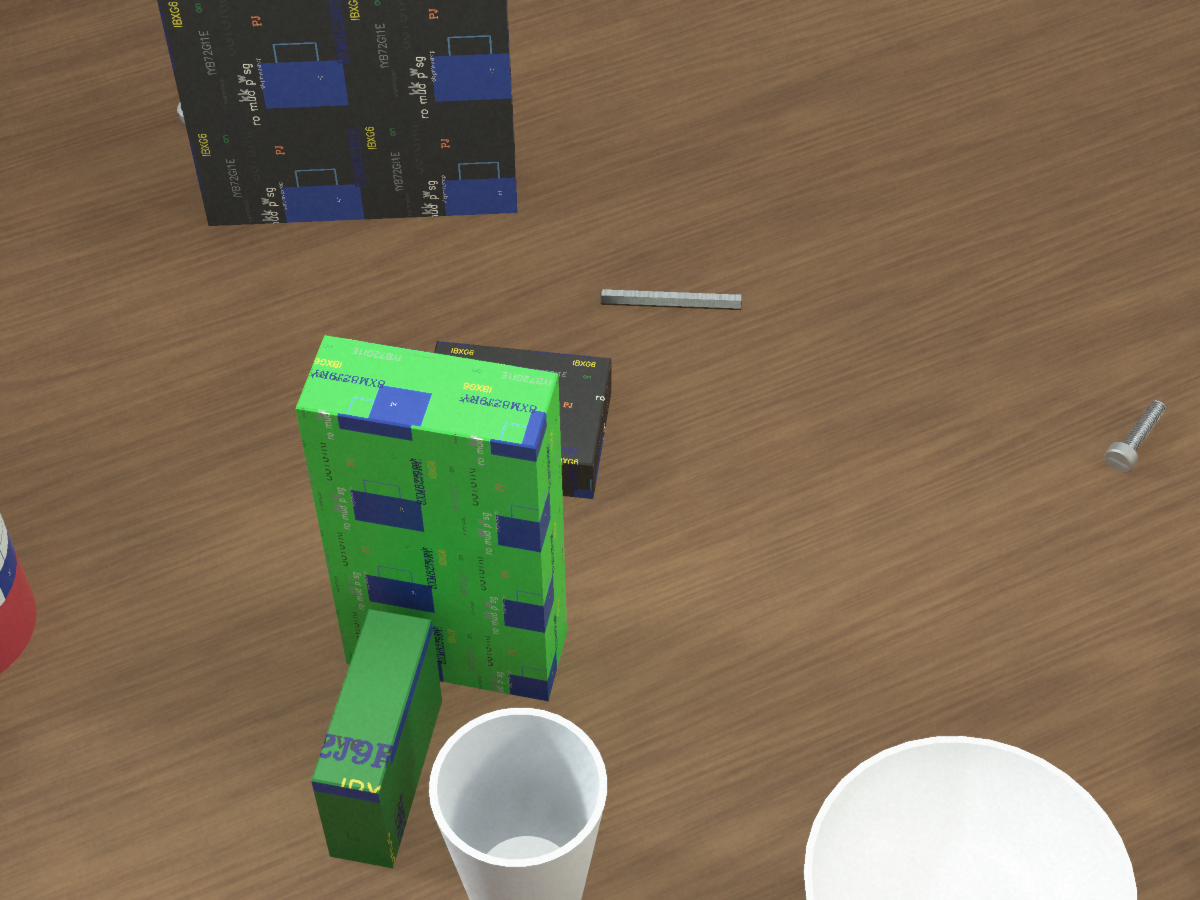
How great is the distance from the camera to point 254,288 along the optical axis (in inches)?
41.95

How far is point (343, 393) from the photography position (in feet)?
2.547

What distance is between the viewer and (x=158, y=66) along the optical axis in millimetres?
1174

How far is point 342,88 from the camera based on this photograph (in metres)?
1.020

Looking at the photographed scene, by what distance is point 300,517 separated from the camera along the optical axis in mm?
973

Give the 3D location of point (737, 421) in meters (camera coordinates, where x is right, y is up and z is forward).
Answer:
(0.069, 0.014, 1.008)

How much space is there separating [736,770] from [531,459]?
20.4 cm

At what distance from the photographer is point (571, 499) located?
97.9cm

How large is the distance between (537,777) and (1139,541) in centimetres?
32.7

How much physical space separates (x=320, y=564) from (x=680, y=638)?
6.94 inches

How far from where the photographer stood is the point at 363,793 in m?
0.807

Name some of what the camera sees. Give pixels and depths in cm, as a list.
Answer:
- box (442, 505): 80.3 cm
- bolt (1126, 449): 97.7 cm

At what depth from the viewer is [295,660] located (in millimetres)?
923

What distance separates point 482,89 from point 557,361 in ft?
0.490

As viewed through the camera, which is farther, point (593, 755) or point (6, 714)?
point (6, 714)

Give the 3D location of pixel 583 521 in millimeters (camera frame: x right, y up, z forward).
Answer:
(-8, -35, 971)

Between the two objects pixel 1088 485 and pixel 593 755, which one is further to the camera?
pixel 1088 485

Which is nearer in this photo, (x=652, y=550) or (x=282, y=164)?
(x=652, y=550)
